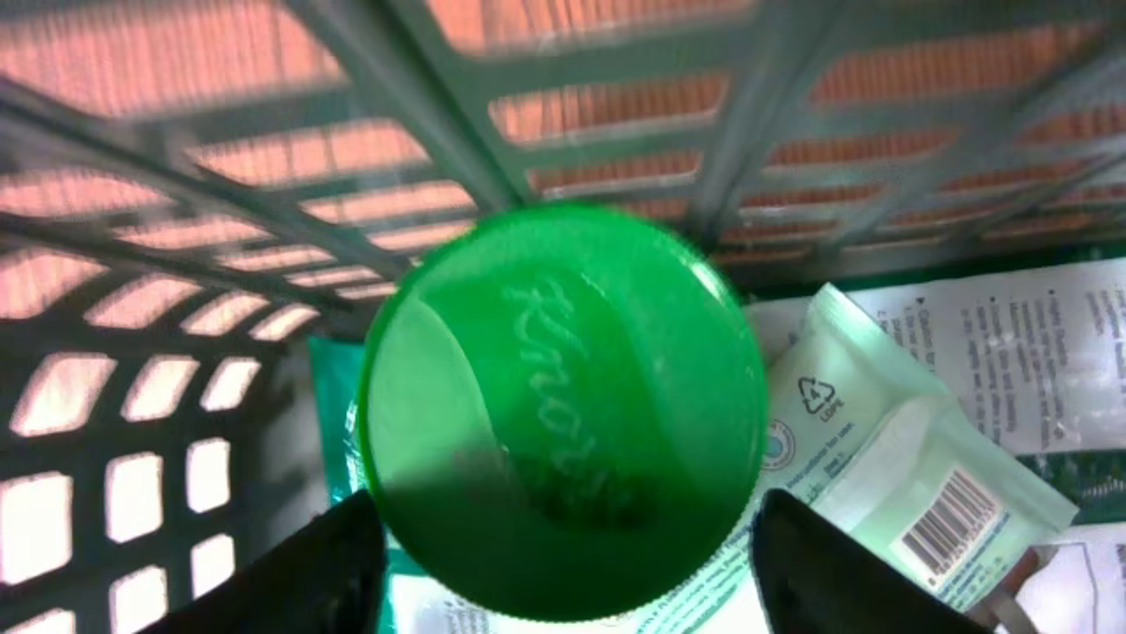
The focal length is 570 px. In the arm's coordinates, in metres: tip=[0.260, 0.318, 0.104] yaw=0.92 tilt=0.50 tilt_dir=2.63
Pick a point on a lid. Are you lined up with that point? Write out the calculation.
Lid: at (565, 379)
Where the gripper would land: (561, 519)
Error right in the picture: about 0.000 m
Error up in the picture: about 0.024 m
Picture right, in the arm's axes = (cos(yaw), sin(yaw)) = (cos(0.92), sin(0.92)) = (0.606, 0.796)
Picture up, in the arm's axes = (-sin(yaw), cos(yaw)) = (-0.796, 0.606)
Move = error right * picture right + error up * picture up = 0.000 * (0.606, 0.796) + 0.024 * (-0.796, 0.606) = (-0.019, 0.015) m
Target = tip + move = (0.260, 0.318) + (-0.019, 0.015) = (0.241, 0.333) m
Length of the move = sqrt((-0.019)^2 + 0.015^2) = 0.024 m
Lined up (within 0.02 m)? 0.024 >= 0.02, so no
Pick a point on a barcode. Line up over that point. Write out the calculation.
Barcode: at (940, 538)
Where the gripper would land: (561, 519)
Error right in the picture: about 0.093 m
Error up in the picture: about -0.020 m
Picture right, in the arm's axes = (cos(yaw), sin(yaw)) = (cos(0.92), sin(0.92)) = (0.606, 0.796)
Picture up, in the arm's axes = (-sin(yaw), cos(yaw)) = (-0.796, 0.606)
Move = error right * picture right + error up * picture up = 0.093 * (0.606, 0.796) + (-0.020) * (-0.796, 0.606) = (0.072, 0.062) m
Target = tip + move = (0.260, 0.318) + (0.072, 0.062) = (0.332, 0.380) m
Length of the move = sqrt(0.072^2 + 0.062^2) = 0.095 m
Lined up already (within 0.02 m)? 0.095 >= 0.02, so no
